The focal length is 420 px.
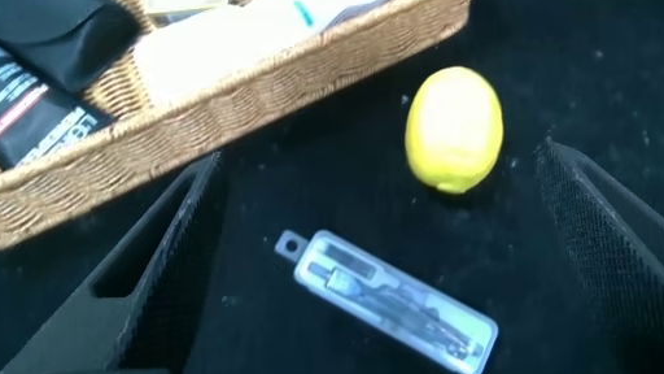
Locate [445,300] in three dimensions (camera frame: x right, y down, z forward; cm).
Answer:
(7.0, 7.0, 25.6)

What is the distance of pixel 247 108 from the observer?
27.6cm

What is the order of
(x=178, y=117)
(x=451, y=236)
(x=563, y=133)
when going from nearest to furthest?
(x=178, y=117), (x=451, y=236), (x=563, y=133)

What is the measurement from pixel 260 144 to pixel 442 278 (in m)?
0.157

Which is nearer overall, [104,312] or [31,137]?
[104,312]

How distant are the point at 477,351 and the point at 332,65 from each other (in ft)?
0.661

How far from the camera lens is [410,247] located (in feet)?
0.909

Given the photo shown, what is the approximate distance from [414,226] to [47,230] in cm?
24.9

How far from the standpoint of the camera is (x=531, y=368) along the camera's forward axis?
0.251 meters

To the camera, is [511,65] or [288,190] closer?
[288,190]

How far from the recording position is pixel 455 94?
249mm

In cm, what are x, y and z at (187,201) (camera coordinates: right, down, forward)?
(-3.4, 0.3, 10.0)

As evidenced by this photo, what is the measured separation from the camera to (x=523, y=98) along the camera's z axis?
308 millimetres

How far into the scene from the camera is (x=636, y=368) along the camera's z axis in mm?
81

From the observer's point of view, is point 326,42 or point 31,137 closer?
point 326,42

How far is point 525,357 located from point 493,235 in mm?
76

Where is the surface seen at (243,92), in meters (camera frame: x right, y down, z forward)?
(-0.054, -0.058, 0.258)

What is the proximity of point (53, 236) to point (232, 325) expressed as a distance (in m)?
0.138

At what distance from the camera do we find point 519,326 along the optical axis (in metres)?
0.259

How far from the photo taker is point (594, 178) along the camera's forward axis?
9.6 cm

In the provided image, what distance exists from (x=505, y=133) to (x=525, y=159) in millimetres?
24

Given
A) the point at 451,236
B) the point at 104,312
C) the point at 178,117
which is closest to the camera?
the point at 104,312

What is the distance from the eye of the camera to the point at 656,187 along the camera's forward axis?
283 millimetres
